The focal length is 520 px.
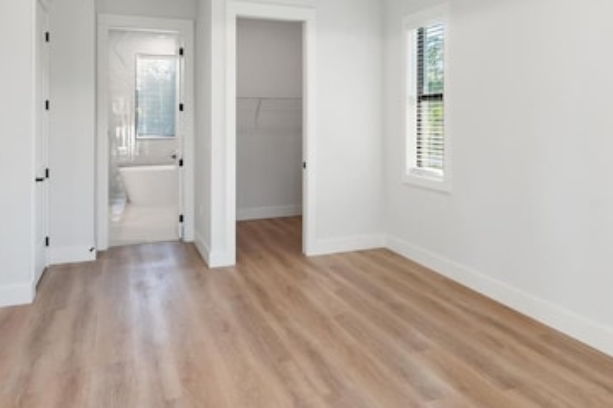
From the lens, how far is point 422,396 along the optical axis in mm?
2648

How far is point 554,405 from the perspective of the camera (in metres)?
2.51

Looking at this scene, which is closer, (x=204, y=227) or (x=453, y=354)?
(x=453, y=354)

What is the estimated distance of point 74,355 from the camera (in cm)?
320

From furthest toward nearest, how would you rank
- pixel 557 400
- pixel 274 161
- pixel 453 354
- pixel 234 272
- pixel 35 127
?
pixel 274 161 > pixel 234 272 > pixel 35 127 > pixel 453 354 > pixel 557 400

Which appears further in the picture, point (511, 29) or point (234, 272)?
point (234, 272)

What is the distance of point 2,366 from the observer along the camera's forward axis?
10.2ft

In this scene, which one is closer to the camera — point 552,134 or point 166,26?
point 552,134

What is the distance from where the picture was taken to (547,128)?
3298 millimetres

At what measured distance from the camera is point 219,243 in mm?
4899

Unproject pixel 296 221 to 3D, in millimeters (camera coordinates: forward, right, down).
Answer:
(7151, -119, 207)

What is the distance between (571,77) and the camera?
3075 millimetres

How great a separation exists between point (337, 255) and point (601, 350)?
263 cm

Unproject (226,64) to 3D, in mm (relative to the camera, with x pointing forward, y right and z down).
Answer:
(4669, -713, -1268)

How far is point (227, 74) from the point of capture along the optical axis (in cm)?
468

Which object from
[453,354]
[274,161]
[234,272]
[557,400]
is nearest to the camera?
[557,400]

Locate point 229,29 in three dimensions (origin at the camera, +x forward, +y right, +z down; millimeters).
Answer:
(4659, -688, -1582)

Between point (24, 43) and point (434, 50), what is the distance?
325 centimetres

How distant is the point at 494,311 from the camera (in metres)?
3.67

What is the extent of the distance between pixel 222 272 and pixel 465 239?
211 cm

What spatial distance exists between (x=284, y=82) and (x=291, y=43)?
0.58m

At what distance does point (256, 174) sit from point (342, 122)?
255cm

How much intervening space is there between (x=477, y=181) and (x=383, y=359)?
5.52 ft
